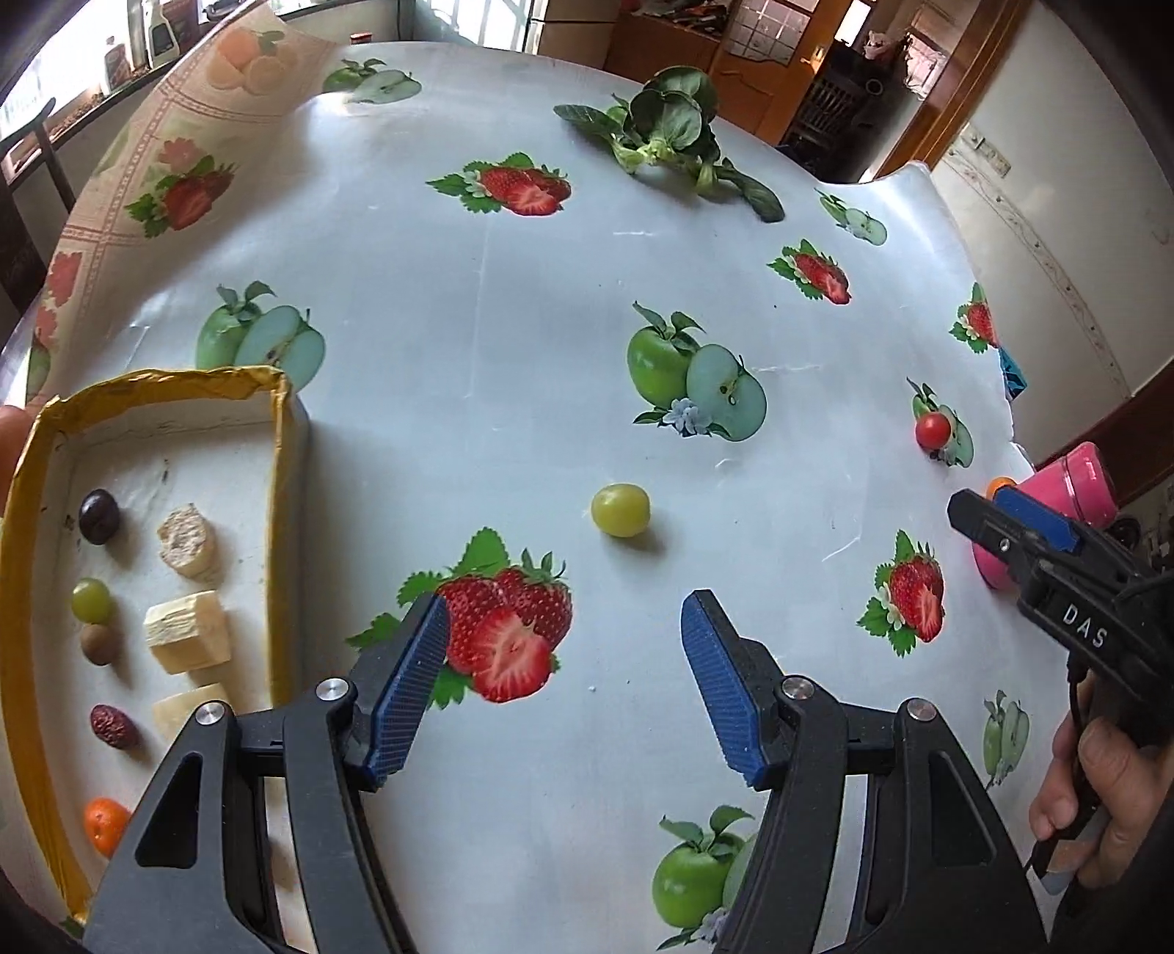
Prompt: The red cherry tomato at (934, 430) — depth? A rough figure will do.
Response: Maybe 254 mm.

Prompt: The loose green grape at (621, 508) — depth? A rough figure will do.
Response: Maybe 194 mm.

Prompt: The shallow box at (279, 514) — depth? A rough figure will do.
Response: Maybe 147 mm.

